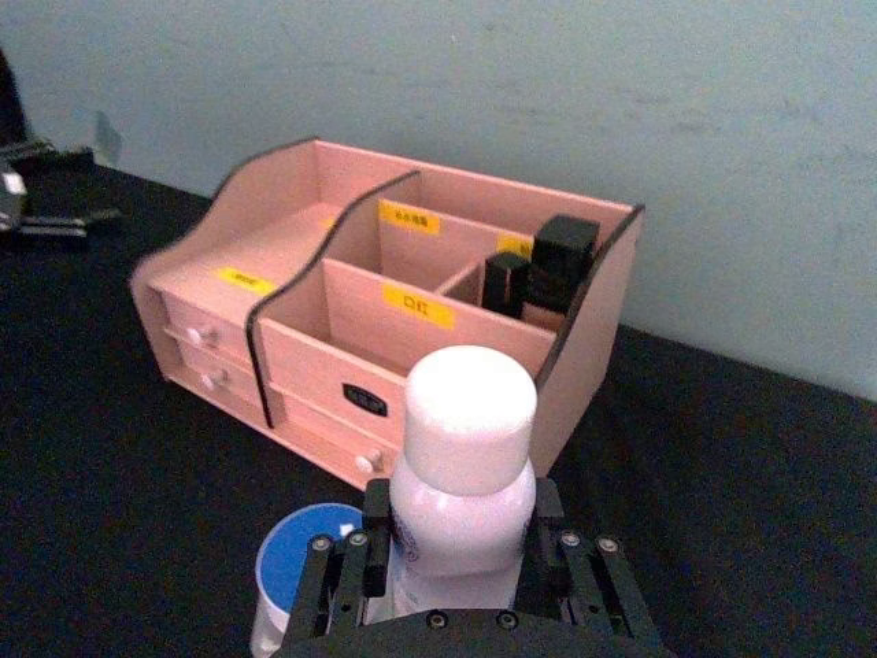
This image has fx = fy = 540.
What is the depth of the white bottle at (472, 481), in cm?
14.5
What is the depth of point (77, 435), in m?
0.359
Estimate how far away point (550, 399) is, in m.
0.279
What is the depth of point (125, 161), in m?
0.787
